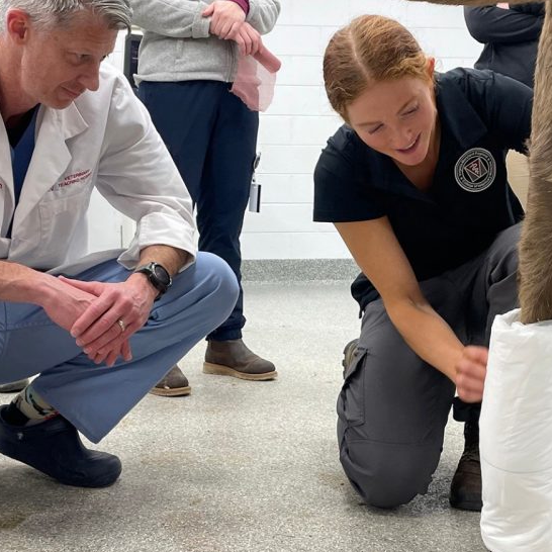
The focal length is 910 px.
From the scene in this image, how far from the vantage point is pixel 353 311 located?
369cm

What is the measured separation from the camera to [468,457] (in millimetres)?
1658

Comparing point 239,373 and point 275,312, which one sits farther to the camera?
point 275,312

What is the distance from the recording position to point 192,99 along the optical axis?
234 cm

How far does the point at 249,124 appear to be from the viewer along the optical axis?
8.03ft

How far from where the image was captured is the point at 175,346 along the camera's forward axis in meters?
1.70

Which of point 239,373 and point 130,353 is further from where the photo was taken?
point 239,373

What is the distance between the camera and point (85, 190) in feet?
5.42

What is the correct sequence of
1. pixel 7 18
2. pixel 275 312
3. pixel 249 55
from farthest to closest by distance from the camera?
1. pixel 275 312
2. pixel 249 55
3. pixel 7 18

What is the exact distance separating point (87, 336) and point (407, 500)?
0.62 meters

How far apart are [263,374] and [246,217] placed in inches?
86.4

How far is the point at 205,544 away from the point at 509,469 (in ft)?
1.57

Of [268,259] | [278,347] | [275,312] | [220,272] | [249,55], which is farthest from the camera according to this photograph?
[268,259]

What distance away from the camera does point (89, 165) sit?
5.39ft

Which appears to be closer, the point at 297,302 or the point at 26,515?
the point at 26,515

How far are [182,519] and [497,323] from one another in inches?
25.3

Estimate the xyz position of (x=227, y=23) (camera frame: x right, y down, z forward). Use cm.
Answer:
(-12, -63, 225)

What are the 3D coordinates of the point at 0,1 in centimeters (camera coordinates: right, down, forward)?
(-46, -46, 151)

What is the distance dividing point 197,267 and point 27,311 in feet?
1.09

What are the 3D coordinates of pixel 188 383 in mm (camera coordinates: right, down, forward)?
(-231, 283, 2392)

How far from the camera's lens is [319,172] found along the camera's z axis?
1.62 metres

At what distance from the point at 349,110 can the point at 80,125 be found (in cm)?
48

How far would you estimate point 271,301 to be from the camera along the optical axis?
3965mm
